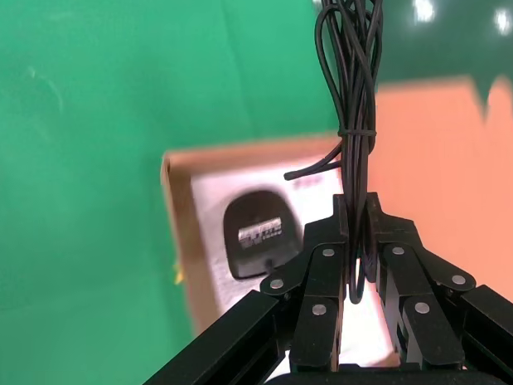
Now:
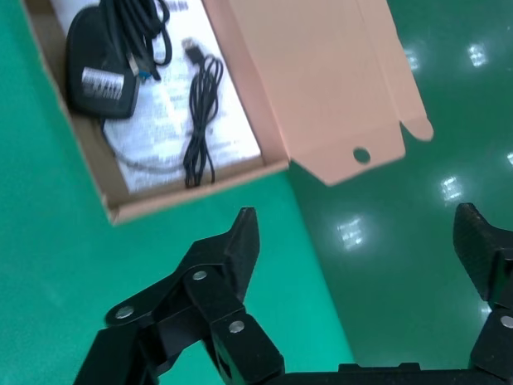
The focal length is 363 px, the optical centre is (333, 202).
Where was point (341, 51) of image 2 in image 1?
[470, 216]
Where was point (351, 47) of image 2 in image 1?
[480, 211]
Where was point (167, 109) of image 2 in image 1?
hidden
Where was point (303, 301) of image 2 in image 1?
out of view
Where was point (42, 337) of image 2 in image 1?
out of view
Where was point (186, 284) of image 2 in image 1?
on the gripper
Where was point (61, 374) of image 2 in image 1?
out of view
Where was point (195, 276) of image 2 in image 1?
on the gripper
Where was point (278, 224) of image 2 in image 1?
out of view
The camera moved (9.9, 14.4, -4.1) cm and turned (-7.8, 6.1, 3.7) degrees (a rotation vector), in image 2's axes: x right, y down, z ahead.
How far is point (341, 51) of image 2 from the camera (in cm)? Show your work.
Same point in image 1: (470, 216)
Lens distortion: small
Without the rotation = (470, 216) rotated by (7.8, -6.1, -3.7) degrees = (427, 159)
Disparity in y = 159 - 51 = 108 px
Pixels from centre = 159 - 202 = -43 px
Depth = (focal length * move down - pixels from centre * move ahead) / disparity = (363 * 14.4 - (-43) * (-4.1)) / 108 = (5227.2 - 176.3) / 108 = 5050.9 / 108 = 46.8 cm
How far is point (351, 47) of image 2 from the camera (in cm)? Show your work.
Same point in image 1: (480, 211)
Lens distortion: small
Without the rotation = (480, 211) rotated by (7.8, -6.1, -3.7) degrees = (436, 154)
Disparity in y = 154 - 47 = 107 px
Pixels from centre = 154 - 202 = -48 px
Depth = (focal length * move down - pixels from centre * move ahead) / disparity = (363 * 14.4 - (-48) * (-4.1)) / 107 = (5227.2 - 196.8) / 107 = 5030.4 / 107 = 47.0 cm
